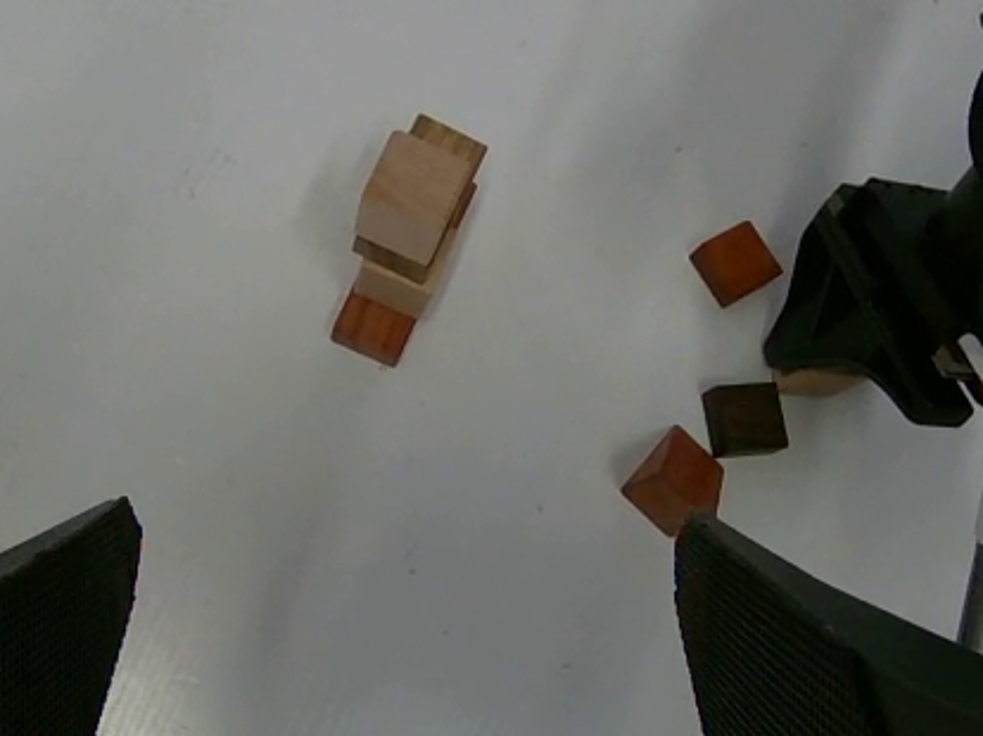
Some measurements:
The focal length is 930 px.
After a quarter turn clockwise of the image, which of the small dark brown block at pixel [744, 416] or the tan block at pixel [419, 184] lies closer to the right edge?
the tan block
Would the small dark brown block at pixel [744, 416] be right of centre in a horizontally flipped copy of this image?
no
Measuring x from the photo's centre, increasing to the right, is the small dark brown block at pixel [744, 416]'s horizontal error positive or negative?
positive
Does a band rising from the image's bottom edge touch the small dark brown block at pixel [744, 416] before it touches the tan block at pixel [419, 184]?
yes
